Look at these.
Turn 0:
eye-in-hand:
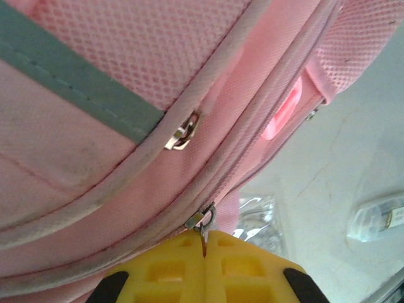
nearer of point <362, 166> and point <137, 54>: point <137, 54>
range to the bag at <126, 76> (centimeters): 6.4
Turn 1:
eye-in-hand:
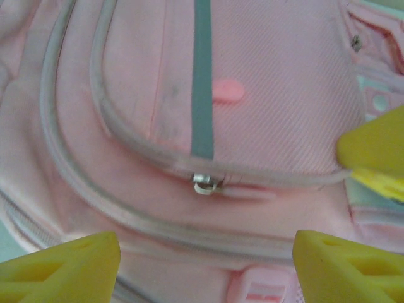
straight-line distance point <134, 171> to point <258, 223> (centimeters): 6.7
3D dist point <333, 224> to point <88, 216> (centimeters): 12.9
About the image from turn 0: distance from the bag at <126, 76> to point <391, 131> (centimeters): 29.9
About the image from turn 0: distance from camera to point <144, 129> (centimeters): 6.8
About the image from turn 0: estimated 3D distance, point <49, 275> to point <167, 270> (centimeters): 3.8
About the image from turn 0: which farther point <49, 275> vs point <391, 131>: point <391, 131>
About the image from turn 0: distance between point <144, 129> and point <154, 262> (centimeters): 3.7
